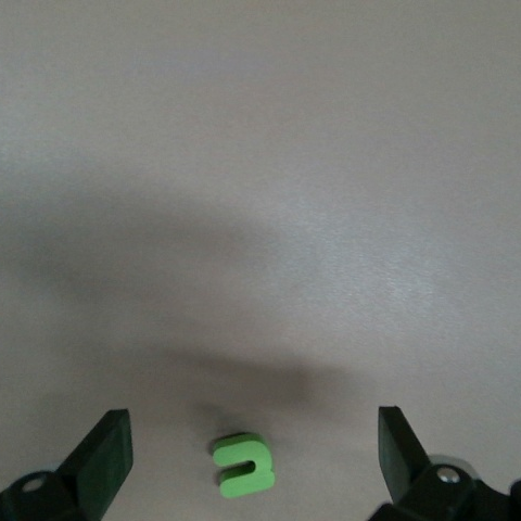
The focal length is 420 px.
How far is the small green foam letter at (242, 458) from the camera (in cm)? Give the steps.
Actual size ≈ 2.5 cm
Edges: (237, 434), (249, 493)
Apparent size = √((249 - 237)² + (493 - 434)²) = 60 px
Distance = focal length · actual size / apparent size = 420 · 2.5 / 60 = 17.5 cm
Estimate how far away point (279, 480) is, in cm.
18.9
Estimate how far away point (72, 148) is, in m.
0.17
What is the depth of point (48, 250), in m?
0.17
